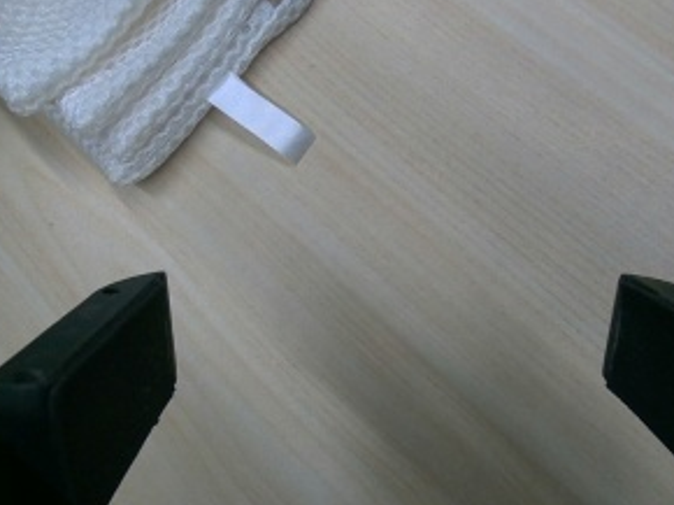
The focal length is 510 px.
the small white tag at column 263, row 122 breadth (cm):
1.1
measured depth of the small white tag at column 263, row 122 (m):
0.150
